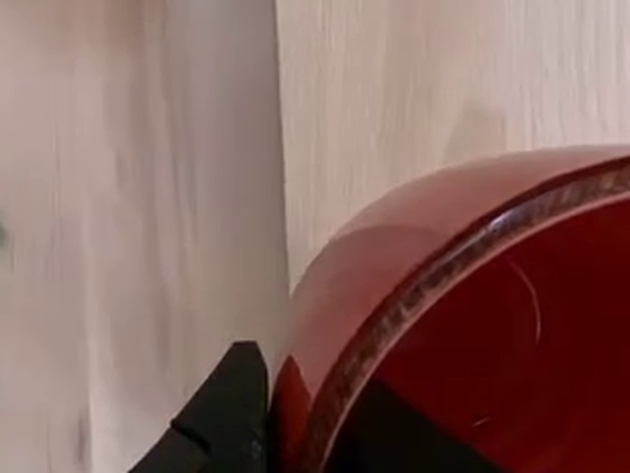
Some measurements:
Q1. What depth would a depth sensor at the camera report for pixel column 219, row 168? (in cm) Don't use digits.
A1. twenty-five centimetres

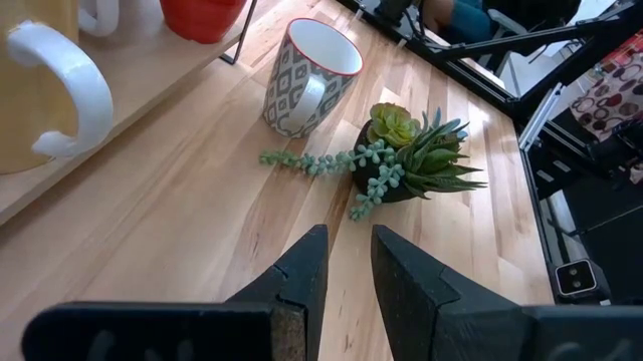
Q2. What depth would a depth sensor at the camera report for pixel column 260, row 340? (in cm) Don't use digits.
A2. four centimetres

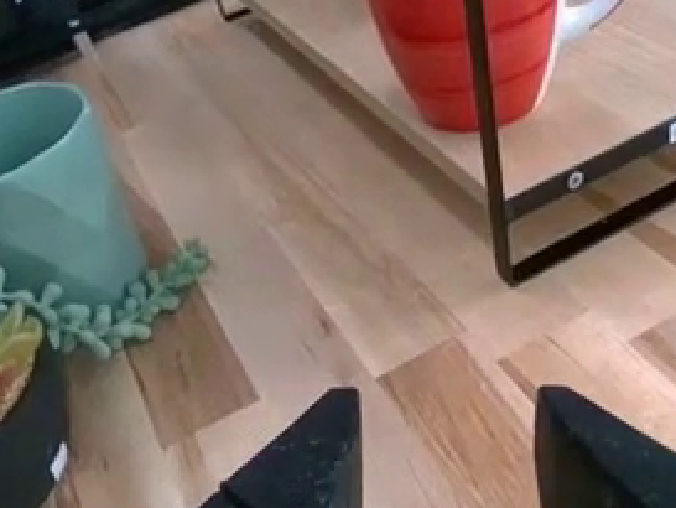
Q3. What depth would a depth sensor at the camera report for the shelf seen at column 662, row 55? (in cm) Don't use digits.
A3. thirty-eight centimetres

